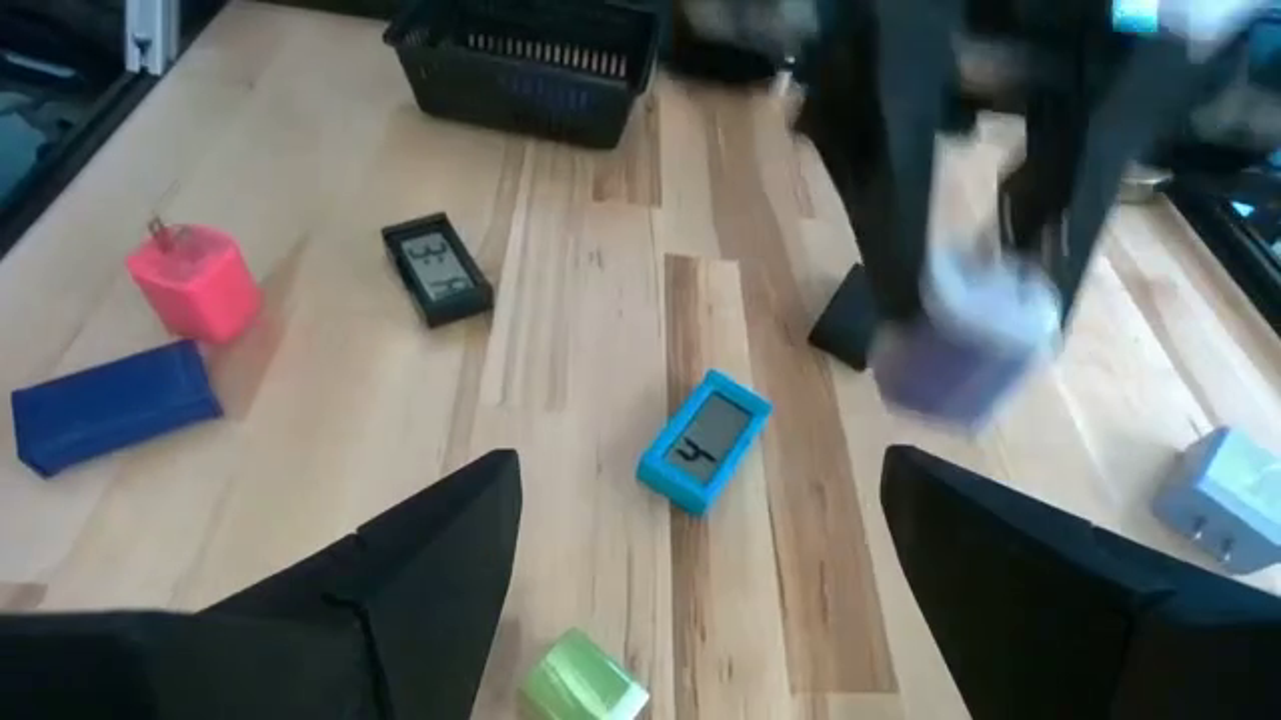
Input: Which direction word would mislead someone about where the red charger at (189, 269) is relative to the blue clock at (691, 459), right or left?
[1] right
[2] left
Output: 1
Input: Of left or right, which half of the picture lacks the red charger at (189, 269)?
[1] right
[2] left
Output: 1
